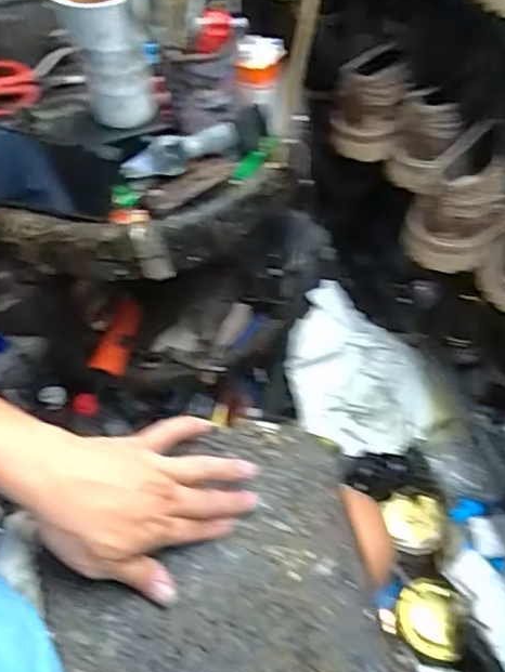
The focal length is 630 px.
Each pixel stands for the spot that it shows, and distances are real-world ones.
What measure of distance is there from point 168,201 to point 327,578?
0.394 metres

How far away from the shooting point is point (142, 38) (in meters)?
0.611

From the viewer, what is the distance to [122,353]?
2.819 ft

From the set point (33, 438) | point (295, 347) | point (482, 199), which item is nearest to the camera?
point (33, 438)

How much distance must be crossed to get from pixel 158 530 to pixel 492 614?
548 millimetres

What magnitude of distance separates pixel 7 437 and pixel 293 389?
559 mm

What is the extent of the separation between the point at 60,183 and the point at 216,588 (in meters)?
0.848

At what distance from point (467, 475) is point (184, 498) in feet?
1.682

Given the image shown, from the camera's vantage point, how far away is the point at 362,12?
95.1 cm

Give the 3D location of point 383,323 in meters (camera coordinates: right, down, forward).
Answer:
(0.205, -0.020, 0.989)

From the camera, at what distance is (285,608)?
0.479m

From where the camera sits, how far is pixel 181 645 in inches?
17.76

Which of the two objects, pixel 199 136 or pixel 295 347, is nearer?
pixel 199 136

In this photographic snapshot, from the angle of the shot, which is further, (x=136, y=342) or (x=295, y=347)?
(x=295, y=347)

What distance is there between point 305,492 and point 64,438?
0.718 ft

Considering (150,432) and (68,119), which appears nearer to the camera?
(150,432)

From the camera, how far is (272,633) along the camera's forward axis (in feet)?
1.527

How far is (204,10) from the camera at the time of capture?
660 mm

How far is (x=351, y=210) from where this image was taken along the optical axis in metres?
1.077

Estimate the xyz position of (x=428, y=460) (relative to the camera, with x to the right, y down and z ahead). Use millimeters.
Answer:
(247, 175, 877)

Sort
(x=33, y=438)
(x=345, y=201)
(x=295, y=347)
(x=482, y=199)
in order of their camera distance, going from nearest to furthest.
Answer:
1. (x=33, y=438)
2. (x=482, y=199)
3. (x=295, y=347)
4. (x=345, y=201)

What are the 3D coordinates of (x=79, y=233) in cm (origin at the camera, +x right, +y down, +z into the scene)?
(-17.7, -10.5, 65.8)

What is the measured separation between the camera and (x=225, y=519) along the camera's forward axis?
50.7 cm
